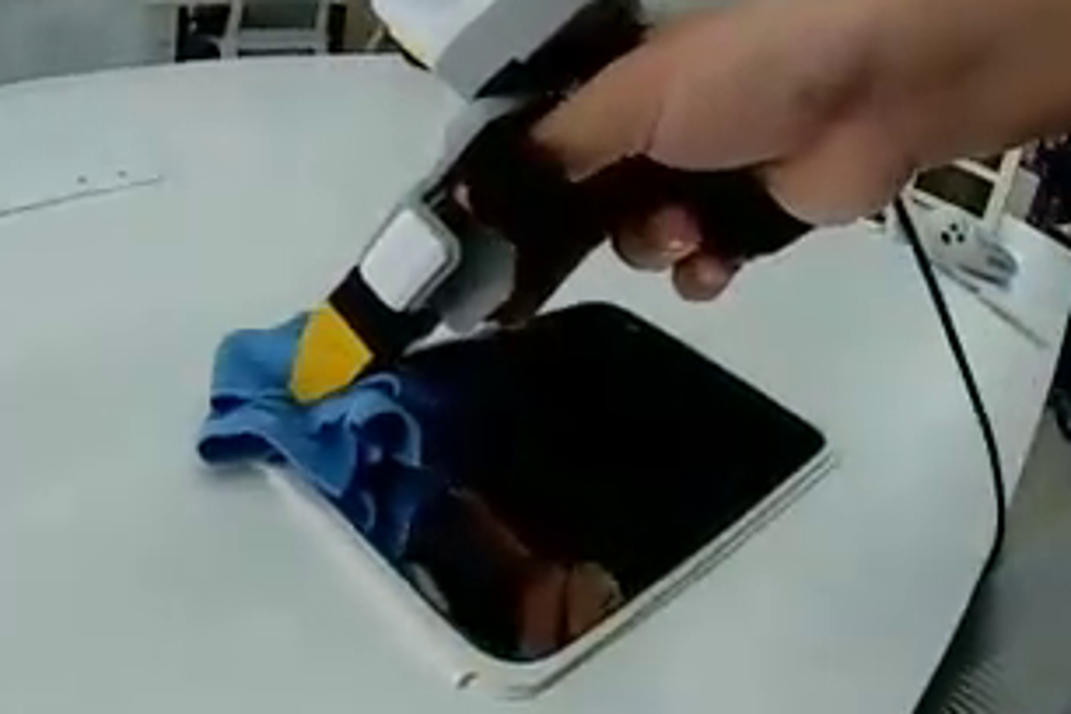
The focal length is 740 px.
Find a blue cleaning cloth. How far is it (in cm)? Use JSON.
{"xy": [358, 442], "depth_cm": 25.8}
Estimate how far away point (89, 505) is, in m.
0.263
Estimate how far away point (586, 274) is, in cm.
48.8
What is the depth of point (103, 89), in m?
0.909
